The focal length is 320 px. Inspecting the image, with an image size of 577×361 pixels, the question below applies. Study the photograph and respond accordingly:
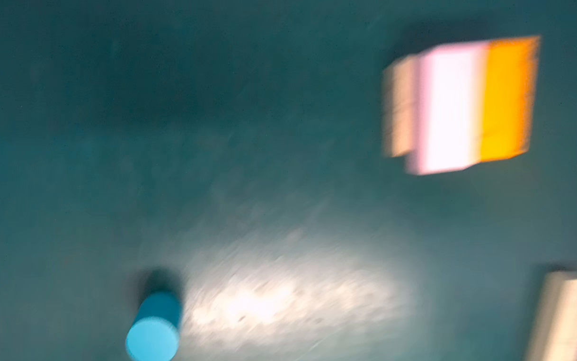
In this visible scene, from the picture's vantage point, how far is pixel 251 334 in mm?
216

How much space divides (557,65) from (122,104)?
0.275 meters

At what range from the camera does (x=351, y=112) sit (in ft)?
0.682

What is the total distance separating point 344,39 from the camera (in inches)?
7.90

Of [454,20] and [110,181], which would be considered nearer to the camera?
[110,181]

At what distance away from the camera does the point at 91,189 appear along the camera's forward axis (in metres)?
0.182

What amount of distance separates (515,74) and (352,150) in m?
0.093

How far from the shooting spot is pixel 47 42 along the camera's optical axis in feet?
0.550

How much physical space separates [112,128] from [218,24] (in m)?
0.084

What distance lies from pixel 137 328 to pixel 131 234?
0.053 metres

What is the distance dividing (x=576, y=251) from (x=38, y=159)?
37.3 centimetres

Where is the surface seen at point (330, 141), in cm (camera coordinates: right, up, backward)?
(2.5, 2.2, -20.8)

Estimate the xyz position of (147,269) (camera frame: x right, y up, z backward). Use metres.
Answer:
(-0.093, -0.055, -0.196)

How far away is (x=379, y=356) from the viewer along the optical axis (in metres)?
0.239

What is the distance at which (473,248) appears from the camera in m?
0.240

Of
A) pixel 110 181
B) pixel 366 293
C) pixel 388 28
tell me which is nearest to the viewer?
pixel 110 181

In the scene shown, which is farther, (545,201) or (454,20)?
(545,201)

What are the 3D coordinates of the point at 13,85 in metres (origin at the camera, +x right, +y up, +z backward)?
(-0.156, 0.050, -0.167)

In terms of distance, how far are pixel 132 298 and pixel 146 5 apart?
0.167m

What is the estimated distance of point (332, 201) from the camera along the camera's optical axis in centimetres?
21.4

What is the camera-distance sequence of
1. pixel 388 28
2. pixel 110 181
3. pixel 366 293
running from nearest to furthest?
1. pixel 110 181
2. pixel 388 28
3. pixel 366 293

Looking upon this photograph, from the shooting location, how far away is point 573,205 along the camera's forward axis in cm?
25.0
